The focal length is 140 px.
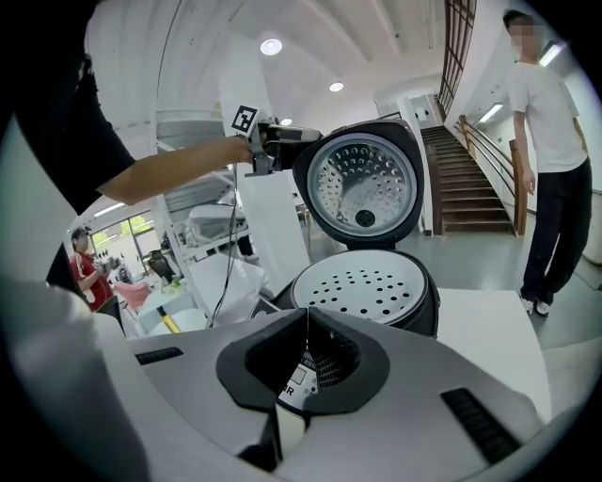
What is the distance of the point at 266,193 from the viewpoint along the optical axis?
752 mm

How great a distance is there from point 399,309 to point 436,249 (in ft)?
6.26

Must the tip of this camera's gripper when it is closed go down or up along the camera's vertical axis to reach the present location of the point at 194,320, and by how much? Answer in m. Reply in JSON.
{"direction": "down", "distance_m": 0.420}

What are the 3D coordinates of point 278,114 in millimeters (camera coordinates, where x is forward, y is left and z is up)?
(5154, 1320, 5702)

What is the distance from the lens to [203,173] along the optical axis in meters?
0.28

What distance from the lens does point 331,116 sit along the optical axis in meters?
5.08

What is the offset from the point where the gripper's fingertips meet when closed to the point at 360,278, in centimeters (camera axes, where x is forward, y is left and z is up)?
(19.7, -12.6, -3.4)

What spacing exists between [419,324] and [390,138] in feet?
0.96

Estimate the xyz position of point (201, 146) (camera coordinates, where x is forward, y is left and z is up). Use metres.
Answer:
(0.245, 0.243, 0.214)

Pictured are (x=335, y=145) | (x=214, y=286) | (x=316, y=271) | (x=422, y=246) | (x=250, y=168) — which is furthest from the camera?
(x=422, y=246)

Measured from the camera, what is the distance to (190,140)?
2.630 feet

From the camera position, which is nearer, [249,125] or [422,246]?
[249,125]

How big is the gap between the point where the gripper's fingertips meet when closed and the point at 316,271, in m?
0.22

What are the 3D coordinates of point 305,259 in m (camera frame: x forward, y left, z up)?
(0.959, 0.018, -0.134)

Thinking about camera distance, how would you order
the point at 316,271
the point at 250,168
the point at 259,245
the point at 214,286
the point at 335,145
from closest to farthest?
the point at 335,145
the point at 316,271
the point at 250,168
the point at 259,245
the point at 214,286

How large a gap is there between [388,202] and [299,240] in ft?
2.23

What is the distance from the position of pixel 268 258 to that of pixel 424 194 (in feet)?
7.30

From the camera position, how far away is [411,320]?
0.440 ft

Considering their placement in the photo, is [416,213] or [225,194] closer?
[416,213]

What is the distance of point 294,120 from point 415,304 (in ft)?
25.40

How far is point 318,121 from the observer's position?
17.612ft

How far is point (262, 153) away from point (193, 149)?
175 millimetres

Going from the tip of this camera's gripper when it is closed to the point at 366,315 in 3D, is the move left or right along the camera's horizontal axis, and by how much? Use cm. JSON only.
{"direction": "right", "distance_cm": 10.0}

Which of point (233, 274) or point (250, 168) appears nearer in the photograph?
point (250, 168)

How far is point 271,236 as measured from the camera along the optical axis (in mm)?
787

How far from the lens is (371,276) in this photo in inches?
11.82

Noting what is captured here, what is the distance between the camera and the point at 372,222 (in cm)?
33.0
